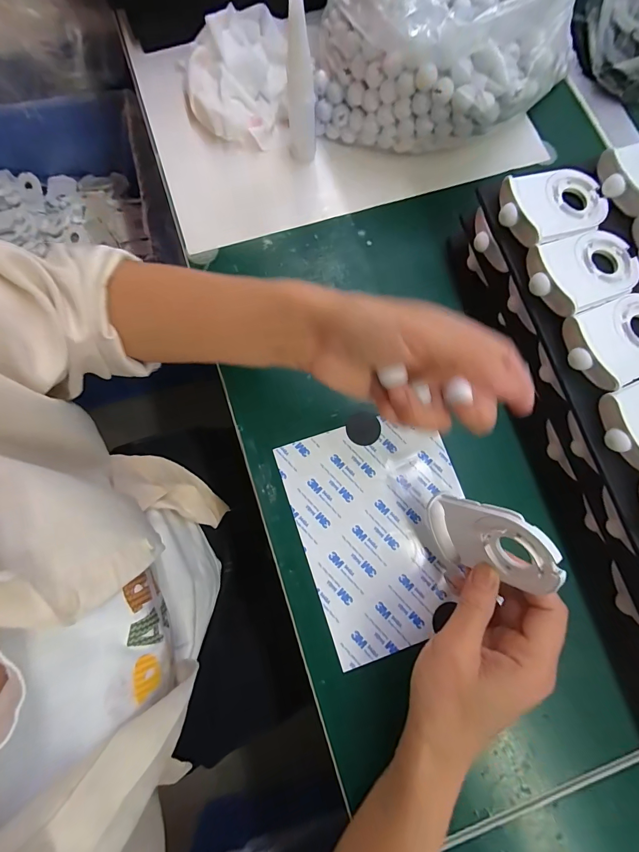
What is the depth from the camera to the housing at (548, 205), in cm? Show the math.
Edge pixels: (497, 217), (607, 201)
Real size parallel to the image plane ≈ 8.6 cm
Apparent size = √((607 − 497)² + (217 − 201)²) = 111 px
Focal length ≈ 360 px
Depth = focal length × real size / apparent size = 360 × 8.6 / 111 = 27.9 cm
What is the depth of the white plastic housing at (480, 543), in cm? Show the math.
Edge pixels: (426, 519), (562, 559)
Real size parallel to the image plane ≈ 9.0 cm
Apparent size = √((562 − 426)² + (559 − 519)²) = 142 px
Depth = focal length × real size / apparent size = 360 × 9.0 / 142 = 22.8 cm
